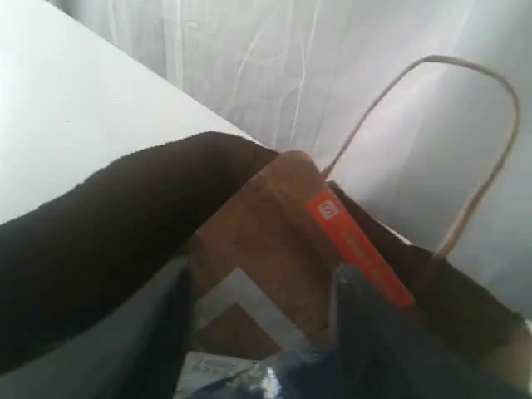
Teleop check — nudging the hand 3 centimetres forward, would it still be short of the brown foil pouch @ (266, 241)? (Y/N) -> Y
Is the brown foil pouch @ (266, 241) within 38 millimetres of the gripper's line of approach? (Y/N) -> Y
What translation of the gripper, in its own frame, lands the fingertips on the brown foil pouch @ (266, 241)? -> right: 0.2 centimetres, then down: 2.4 centimetres, then forward: 7.4 centimetres
